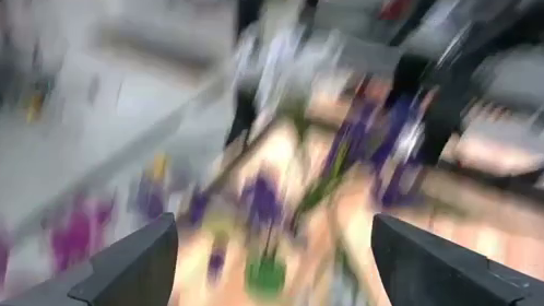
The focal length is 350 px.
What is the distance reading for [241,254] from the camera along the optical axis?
0.62m

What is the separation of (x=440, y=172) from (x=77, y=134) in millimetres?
2177

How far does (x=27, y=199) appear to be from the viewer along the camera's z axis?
1.78 meters

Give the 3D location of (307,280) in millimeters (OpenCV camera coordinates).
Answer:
(58, 213, 588)

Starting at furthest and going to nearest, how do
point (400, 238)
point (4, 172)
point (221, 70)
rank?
point (221, 70) → point (4, 172) → point (400, 238)

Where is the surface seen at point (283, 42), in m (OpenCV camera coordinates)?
(0.015, -0.156, 0.509)

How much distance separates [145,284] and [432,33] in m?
0.42

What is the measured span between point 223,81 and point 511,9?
256.8cm

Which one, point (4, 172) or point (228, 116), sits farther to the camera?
point (228, 116)

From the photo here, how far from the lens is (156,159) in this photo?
209.6 cm

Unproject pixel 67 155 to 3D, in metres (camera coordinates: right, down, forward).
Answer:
(-1.257, 0.016, 2.070)

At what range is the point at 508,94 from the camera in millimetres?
995

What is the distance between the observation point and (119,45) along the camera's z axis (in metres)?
3.24

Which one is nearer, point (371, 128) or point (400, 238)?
point (400, 238)

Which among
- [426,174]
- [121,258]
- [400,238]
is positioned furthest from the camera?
[426,174]

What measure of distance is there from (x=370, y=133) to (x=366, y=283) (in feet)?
0.97

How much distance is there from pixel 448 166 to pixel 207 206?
1.779 feet

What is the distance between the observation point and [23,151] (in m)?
2.06

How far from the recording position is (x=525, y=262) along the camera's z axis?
0.65 m

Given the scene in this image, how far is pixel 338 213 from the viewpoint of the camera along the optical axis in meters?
0.71

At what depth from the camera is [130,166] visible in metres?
2.03

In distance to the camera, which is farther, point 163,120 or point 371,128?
point 163,120

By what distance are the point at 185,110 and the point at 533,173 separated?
211.9cm
